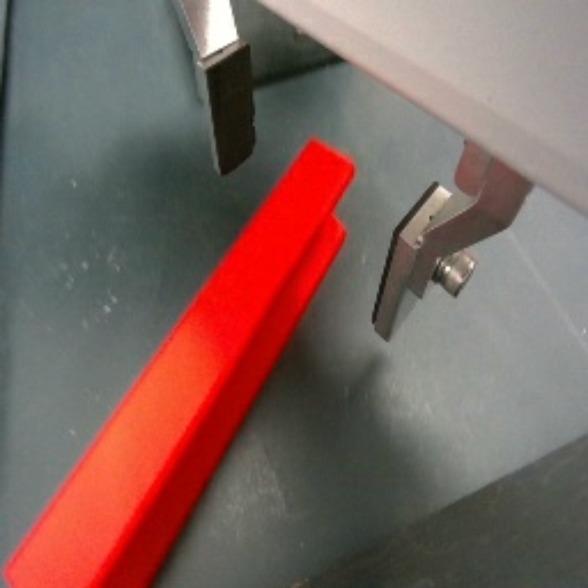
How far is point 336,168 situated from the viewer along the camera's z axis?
0.150 meters

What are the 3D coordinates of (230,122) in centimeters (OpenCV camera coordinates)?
(-2.6, -5.8, 16.2)

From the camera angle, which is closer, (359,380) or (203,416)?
(203,416)

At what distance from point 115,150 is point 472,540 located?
8.84 inches

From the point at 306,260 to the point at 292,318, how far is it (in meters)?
0.021

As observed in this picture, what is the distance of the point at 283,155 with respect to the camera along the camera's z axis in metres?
0.208

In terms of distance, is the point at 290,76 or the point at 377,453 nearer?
the point at 377,453

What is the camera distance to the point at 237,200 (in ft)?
0.637

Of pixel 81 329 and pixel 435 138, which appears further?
pixel 435 138

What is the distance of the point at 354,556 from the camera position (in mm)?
121

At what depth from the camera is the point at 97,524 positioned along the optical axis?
95mm

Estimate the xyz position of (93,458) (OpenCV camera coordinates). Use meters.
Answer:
(-0.056, 0.036, 0.103)

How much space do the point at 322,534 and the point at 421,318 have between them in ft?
0.272

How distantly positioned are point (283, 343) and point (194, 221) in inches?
2.91

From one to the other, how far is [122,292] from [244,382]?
0.074m

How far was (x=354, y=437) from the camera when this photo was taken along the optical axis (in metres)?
0.142

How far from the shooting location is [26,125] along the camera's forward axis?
0.222 metres

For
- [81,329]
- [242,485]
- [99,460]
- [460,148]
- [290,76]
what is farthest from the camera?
[290,76]

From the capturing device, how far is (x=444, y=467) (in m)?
0.137

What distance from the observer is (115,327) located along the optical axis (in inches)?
6.44

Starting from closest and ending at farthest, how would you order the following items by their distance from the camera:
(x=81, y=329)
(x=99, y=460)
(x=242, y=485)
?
(x=99, y=460) < (x=242, y=485) < (x=81, y=329)

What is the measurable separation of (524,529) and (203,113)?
220 millimetres

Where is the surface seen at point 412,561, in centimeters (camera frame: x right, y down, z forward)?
(3.9, 6.3, 11.1)
